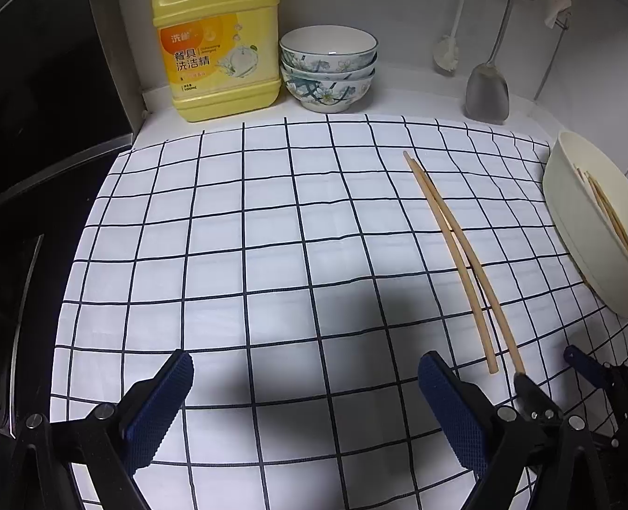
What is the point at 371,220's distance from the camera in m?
0.238

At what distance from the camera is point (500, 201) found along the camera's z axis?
0.883 ft

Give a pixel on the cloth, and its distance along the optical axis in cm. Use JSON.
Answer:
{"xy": [259, 241], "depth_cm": 22.3}

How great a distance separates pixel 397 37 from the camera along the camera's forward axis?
329 mm

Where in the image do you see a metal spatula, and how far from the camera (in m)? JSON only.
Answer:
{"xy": [488, 87], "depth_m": 0.321}

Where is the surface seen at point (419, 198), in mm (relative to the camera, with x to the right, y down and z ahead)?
(101, -55, 259)

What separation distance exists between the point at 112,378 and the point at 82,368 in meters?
0.029

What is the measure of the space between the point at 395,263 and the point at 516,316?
121mm

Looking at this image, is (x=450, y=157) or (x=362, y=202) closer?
(x=362, y=202)

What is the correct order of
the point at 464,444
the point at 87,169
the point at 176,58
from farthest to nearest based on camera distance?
the point at 87,169 → the point at 176,58 → the point at 464,444

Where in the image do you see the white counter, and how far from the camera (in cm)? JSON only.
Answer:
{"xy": [399, 101], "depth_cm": 37.6}

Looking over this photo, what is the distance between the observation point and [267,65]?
11.13 inches

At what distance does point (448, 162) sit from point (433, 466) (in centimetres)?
30.1

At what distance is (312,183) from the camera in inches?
10.21

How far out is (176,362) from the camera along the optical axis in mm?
92

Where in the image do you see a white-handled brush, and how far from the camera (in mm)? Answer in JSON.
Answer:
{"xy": [448, 55], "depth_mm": 337}

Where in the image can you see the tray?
(585, 241)

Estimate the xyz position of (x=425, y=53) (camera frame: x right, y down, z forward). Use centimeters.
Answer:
(18.1, -32.8, 35.1)

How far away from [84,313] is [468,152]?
1.436 feet

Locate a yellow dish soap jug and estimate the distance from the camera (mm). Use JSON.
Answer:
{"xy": [217, 50], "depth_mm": 243}

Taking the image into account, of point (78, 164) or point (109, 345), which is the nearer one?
point (109, 345)

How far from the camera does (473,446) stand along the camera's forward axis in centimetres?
5.8

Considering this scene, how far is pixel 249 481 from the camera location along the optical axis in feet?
0.420
